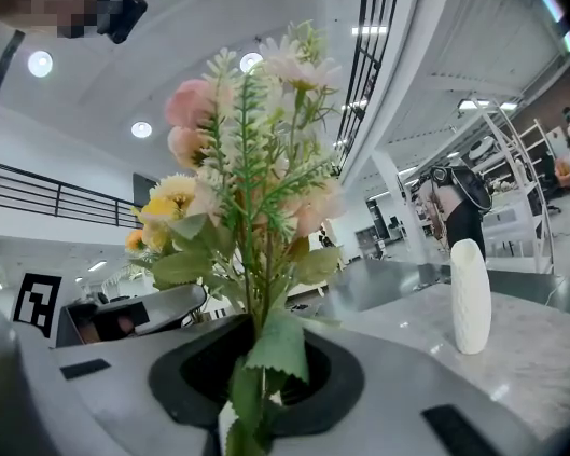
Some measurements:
Compare the depth of point [154, 164] and point [164, 104]; which is closer to the camera? Answer: point [164, 104]
From this vantage point, how far off is point [389, 319], in m? Answer: 0.40 m
Hey, which is nearer the camera, point [120, 164] or point [151, 178]? Answer: point [120, 164]
Tell me the distance between the camera and point [331, 281]. (in m) Answer: 3.69 m
please estimate depth for point [122, 234]
(in m) Answer: 2.66 m
Measure the straight-line distance from point [389, 319] to point [120, 164]. (in m) Answer: 5.60 m
Could you work out the distance between point [151, 178] and point [154, 164], in m? Answer: 0.47 m
Report the point-to-point distance between point [164, 104] and point [331, 281]. (in m) Answer: 6.10 m
